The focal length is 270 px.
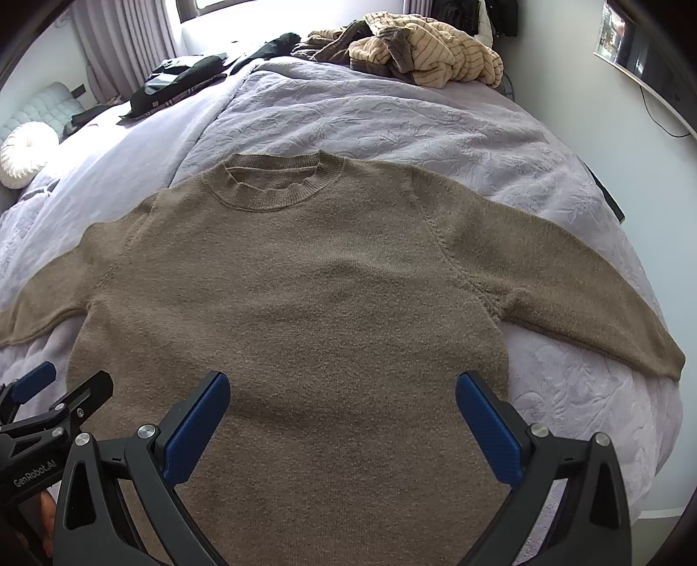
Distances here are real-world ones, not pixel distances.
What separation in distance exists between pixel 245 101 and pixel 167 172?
0.238 m

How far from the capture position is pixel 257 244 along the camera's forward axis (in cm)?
23.6

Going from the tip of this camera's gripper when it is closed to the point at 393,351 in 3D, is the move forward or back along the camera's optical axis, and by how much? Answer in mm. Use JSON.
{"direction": "forward", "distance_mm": 52}

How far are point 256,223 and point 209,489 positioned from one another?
0.237 metres

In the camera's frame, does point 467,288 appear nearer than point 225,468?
No

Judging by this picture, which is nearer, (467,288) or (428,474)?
(428,474)

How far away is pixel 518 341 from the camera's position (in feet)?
0.584

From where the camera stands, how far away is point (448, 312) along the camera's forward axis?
0.627ft

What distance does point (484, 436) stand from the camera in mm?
79

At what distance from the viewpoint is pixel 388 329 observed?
0.189 meters

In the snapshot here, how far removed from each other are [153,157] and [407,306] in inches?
18.95

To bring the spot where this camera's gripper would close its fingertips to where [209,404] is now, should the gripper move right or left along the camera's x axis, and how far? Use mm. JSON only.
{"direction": "left", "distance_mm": 54}

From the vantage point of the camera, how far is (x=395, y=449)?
14.6cm

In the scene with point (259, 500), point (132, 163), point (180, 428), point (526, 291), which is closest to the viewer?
point (180, 428)

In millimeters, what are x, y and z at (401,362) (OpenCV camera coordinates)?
(39, 45, 177)

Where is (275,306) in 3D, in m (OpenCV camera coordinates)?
(-0.052, 0.007, 0.201)

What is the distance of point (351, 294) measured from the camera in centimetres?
20.6

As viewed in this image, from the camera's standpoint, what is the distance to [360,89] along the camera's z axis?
38.1 centimetres

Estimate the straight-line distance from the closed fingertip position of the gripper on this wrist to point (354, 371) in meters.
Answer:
0.048

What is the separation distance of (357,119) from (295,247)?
23.6 cm

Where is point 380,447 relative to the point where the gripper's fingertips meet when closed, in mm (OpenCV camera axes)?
(22, 58, 19)

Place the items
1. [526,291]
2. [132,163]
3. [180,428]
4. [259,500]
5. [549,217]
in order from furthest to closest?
[132,163] → [549,217] → [526,291] → [259,500] → [180,428]

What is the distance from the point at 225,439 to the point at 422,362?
14.6cm

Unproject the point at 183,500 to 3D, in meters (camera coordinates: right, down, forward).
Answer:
(-0.111, 0.141, 0.119)

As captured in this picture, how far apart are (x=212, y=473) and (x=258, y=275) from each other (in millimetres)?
160

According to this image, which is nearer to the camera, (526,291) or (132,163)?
(526,291)

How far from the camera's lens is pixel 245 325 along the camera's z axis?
0.194m
